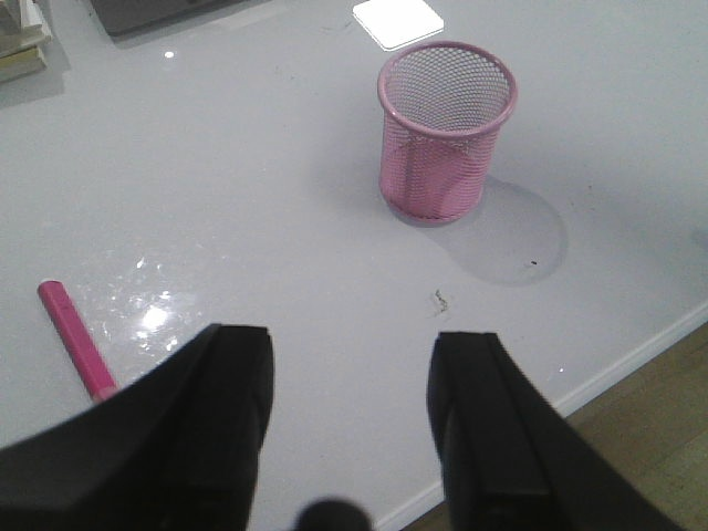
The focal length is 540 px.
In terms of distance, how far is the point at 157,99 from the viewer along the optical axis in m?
0.483

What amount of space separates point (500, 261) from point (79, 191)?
328 millimetres

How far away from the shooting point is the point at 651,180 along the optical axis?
0.433 m

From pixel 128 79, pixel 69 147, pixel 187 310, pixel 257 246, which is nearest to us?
pixel 187 310

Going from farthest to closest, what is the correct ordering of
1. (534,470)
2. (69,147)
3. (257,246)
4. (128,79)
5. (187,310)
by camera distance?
(128,79) > (69,147) > (257,246) > (187,310) > (534,470)

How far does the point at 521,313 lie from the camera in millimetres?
372

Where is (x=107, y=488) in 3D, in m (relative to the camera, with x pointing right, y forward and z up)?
(-0.029, 0.064, -0.029)

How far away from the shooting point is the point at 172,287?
15.10 inches

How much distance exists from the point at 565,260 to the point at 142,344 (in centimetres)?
30.0

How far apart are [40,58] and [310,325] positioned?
359 millimetres

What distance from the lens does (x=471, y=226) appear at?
1.344ft

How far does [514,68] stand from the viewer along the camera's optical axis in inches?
19.82

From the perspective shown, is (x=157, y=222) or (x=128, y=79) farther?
(x=128, y=79)

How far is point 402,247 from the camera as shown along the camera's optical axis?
401mm

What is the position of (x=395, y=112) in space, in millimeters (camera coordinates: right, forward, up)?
(25, 334, 79)

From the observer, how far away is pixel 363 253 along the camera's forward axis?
397mm

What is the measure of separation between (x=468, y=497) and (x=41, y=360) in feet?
1.160

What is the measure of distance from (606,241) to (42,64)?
19.93 inches

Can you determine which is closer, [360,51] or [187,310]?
[187,310]

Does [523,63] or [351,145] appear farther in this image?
[523,63]

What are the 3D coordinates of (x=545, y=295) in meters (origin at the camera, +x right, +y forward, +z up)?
(0.133, 0.380, -0.038)

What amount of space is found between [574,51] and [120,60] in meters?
0.426

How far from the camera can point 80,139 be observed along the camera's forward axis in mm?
457
